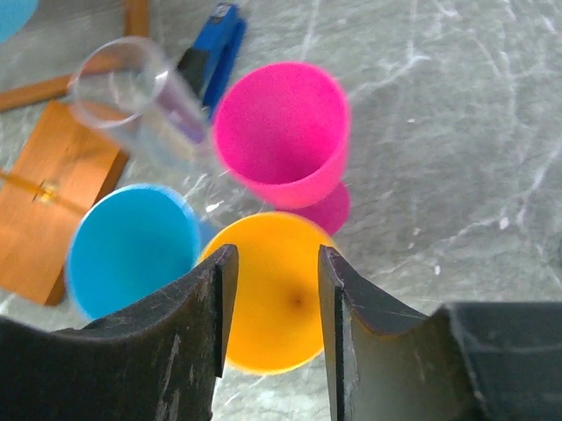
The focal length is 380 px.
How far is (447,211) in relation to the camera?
35.3cm

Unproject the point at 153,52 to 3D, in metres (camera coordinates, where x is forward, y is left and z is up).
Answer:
(0.206, 0.069, 0.085)

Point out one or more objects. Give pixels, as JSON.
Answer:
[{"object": "orange wine glass", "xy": [277, 307]}]

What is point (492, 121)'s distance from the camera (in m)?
0.37

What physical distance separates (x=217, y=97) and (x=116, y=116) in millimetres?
212

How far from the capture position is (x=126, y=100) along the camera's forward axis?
0.757ft

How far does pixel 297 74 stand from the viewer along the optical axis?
0.793 ft

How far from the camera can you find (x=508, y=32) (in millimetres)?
393

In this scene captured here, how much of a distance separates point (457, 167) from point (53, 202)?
419 millimetres

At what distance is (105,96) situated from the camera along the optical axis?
0.22m

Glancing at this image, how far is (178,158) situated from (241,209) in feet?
0.49

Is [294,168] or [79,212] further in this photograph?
[79,212]

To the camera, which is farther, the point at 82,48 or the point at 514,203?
the point at 82,48

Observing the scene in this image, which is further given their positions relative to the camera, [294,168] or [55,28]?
[55,28]

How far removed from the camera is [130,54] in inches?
8.47

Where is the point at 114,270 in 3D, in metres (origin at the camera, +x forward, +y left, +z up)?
(0.246, 0.106, -0.038)

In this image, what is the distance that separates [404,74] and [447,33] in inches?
2.67

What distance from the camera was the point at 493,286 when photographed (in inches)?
12.90
